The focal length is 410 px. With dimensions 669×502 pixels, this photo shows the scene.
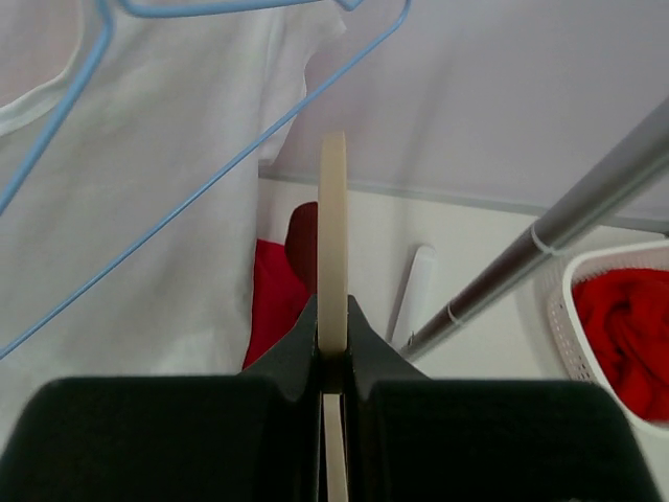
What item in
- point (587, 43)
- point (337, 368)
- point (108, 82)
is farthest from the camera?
point (587, 43)

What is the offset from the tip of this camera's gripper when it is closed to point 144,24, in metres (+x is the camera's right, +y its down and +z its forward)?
(-0.110, -0.150, 0.084)

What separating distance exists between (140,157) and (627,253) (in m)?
0.632

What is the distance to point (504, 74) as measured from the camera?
476mm

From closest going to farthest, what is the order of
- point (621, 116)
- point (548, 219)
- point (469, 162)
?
point (548, 219)
point (621, 116)
point (469, 162)

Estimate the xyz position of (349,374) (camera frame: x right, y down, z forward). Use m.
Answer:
(0.002, 0.023, 0.079)

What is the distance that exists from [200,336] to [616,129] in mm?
598

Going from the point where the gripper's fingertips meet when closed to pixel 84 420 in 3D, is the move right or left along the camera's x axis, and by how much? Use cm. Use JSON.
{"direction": "left", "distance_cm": 1.8}

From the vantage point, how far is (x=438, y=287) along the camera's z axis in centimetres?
61.1

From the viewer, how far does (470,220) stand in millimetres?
674

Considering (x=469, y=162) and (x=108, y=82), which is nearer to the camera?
(x=108, y=82)

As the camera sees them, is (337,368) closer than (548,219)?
Yes

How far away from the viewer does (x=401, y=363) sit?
0.086m

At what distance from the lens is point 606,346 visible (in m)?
0.546

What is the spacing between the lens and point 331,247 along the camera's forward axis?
9.7 centimetres

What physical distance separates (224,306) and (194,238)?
0.102 metres

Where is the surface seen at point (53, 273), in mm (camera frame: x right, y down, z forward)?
(-226, 15, 322)

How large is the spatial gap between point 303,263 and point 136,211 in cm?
26.7

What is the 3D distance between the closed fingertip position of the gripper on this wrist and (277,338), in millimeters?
395

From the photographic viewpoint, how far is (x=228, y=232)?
396 mm

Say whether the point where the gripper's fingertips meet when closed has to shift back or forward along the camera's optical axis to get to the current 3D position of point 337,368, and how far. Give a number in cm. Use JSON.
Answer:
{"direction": "back", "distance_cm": 5.5}

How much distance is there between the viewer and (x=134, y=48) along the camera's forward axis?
0.789 ft

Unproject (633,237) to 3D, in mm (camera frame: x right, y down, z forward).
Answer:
(510, -28, 697)

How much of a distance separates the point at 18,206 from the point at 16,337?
12.8 centimetres

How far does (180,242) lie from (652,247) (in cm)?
63.4

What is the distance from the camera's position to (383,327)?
57.1 centimetres

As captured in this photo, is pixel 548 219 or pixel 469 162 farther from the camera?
pixel 469 162
